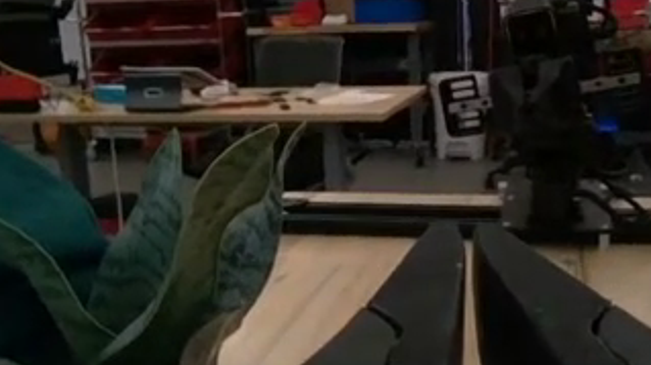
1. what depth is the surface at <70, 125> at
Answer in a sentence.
Measured from the camera, the surface at <70, 125> is 103.1 inches away.
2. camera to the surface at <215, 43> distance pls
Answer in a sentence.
From the viewpoint of this photo, the surface at <215, 43> is 184.4 inches away.
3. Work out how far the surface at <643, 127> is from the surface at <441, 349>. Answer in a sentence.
The distance separating the surface at <643, 127> and the surface at <441, 349> is roughly 138.3 inches.
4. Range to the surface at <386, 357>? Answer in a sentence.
Along the camera's viewing axis, the surface at <386, 357> is 2.5 inches out.
